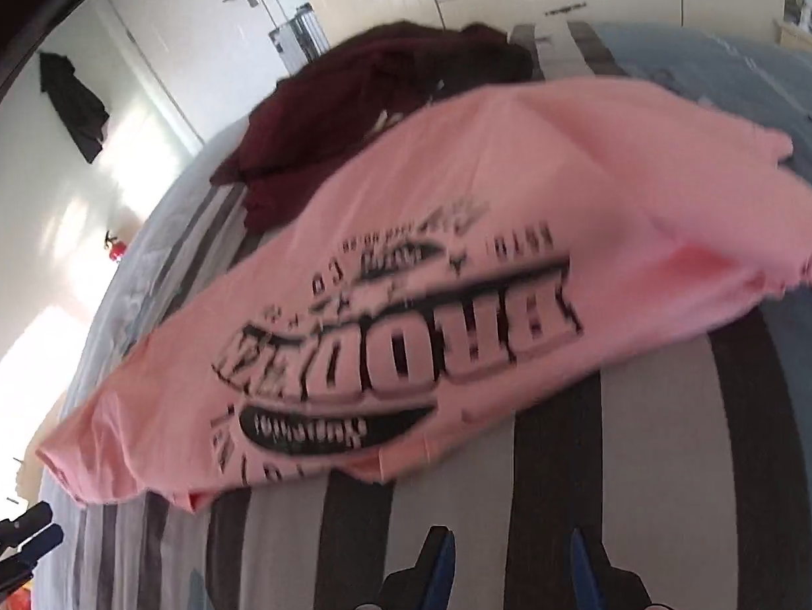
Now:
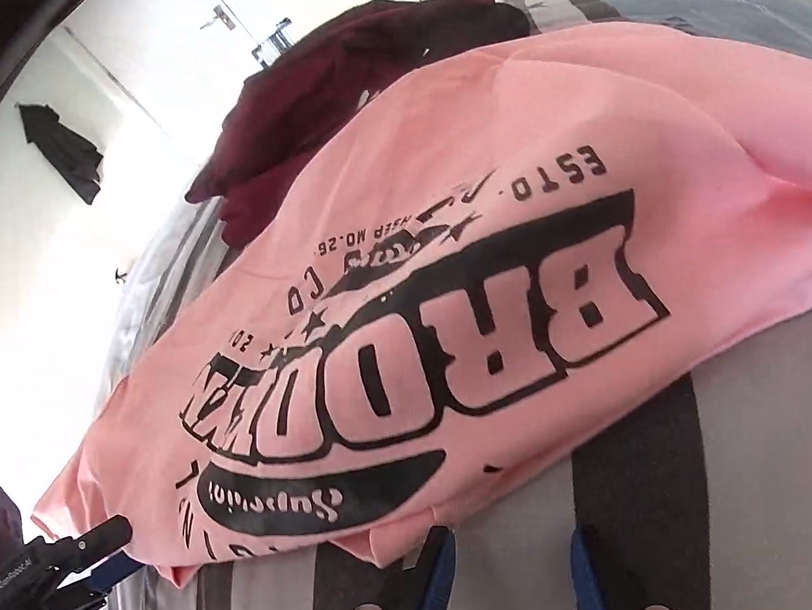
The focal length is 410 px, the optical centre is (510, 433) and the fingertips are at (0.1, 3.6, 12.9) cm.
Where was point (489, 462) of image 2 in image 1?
[465, 414]
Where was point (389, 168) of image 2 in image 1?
[401, 187]
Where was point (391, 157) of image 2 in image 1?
[404, 178]
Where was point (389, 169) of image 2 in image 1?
[401, 187]
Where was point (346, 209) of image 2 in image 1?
[365, 217]
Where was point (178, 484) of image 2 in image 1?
[213, 422]
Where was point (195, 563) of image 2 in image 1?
[219, 488]
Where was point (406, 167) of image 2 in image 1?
[415, 186]
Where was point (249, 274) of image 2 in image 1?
[275, 261]
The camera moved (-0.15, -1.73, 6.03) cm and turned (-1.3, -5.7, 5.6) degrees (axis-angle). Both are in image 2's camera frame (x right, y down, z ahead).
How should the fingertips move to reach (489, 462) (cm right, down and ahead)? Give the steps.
Match in image 1: (465, 414)
Lens distortion: small
Corrected for the turn = (465, 414) rotated by (1.3, 5.7, -5.6) degrees = (504, 407)
Shift in y = 407 - 462 = -55 px
Pixels from centre = 407 - 433 = -26 px
Depth = (focal length * move down - pixels from centre * move ahead) / shift = (410 * (-1.73) - (-26) * 6.03) / (-55) = (-709.3 - (-156.78)) / (-55) = -552.52 / (-55) = 10.0 cm
Right of the camera = (x - centre x) * depth / focal length = (489 - 510) * 10.0 / 410 = -0.5 cm
Down from the camera = (y - centre y) * depth / focal length = (462 - 433) * 10.0 / 410 = 0.7 cm
Offset = (right, down, depth) - fingertips = (-0.5, 0.7, 10.0) - (0.1, 3.6, 12.9) = (-0.6, -2.9, -2.9) cm
Is that point where the fingertips would close? no
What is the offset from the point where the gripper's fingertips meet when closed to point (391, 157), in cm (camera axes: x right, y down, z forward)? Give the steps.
Match in image 1: (404, 178)
Lens distortion: too large to triangulate
Depth by eye ~ 18.4 cm
Right of the camera ~ -6.7 cm
Down from the camera ~ -15.5 cm
Offset = (right, down, depth) - fingertips = (-6.7, -15.5, 18.4) - (0.1, 3.6, 12.9) = (-6.8, -19.1, 5.5) cm
Is that point where the fingertips would close? no
